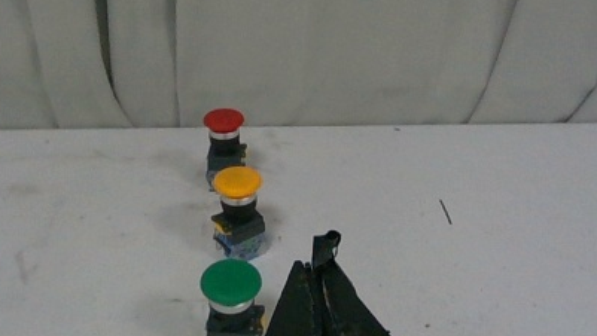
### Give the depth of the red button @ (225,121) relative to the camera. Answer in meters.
Approx. 0.555m

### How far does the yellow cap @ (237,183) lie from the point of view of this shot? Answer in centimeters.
Approx. 46.6cm

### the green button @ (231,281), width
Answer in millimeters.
Approx. 37mm

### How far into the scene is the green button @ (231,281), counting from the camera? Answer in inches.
Approx. 14.5in

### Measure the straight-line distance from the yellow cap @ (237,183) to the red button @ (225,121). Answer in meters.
Approx. 0.103m

